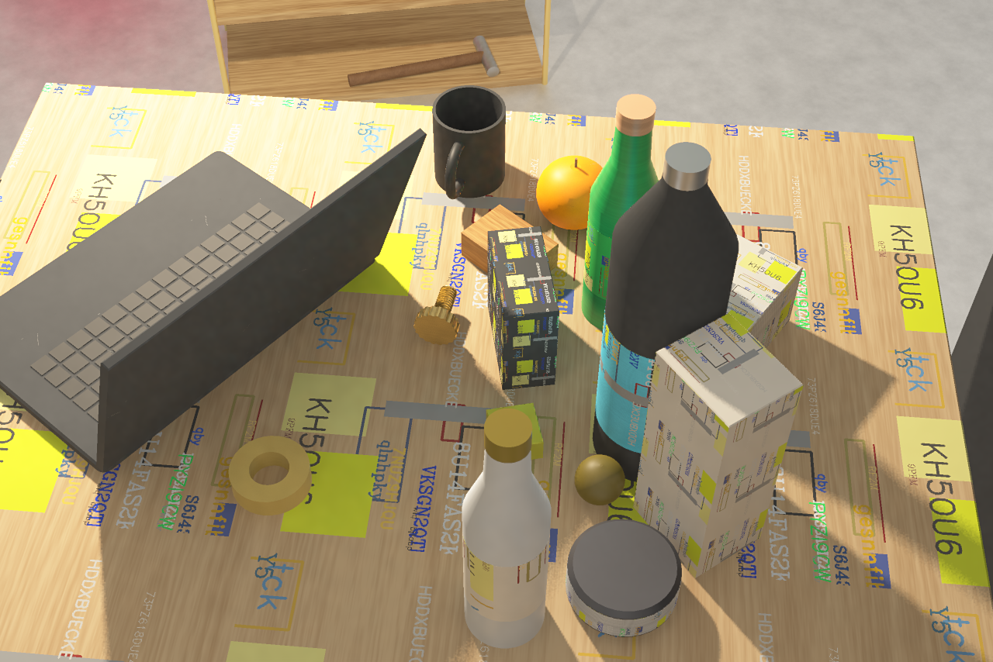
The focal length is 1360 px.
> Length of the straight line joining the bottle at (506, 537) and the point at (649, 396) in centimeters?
Around 15.8 centimeters.
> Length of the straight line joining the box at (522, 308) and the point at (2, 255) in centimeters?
Around 50.7 centimeters.
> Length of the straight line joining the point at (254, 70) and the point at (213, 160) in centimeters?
Around 160.2 centimeters.
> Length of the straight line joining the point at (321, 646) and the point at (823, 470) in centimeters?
Around 42.4 centimeters.
